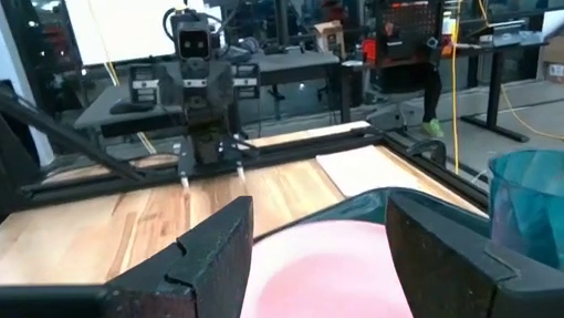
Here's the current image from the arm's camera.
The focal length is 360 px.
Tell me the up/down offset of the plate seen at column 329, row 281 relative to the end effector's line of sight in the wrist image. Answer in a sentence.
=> In the gripper frame, the plate seen at column 329, row 281's up/down displacement from the approach line is 22.1 cm down.
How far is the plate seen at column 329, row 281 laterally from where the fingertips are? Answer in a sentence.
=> To be in line with the plate seen at column 329, row 281, the fingertips should slide 3.1 cm to the right.
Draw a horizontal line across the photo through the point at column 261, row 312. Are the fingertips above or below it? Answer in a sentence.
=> The fingertips appear above the point at column 261, row 312 in the photo.
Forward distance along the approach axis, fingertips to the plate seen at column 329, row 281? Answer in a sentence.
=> Only counting the approach direction, the plate seen at column 329, row 281 is forward of the fingertip plane by 22.1 cm.
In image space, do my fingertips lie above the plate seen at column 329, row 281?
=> Yes.
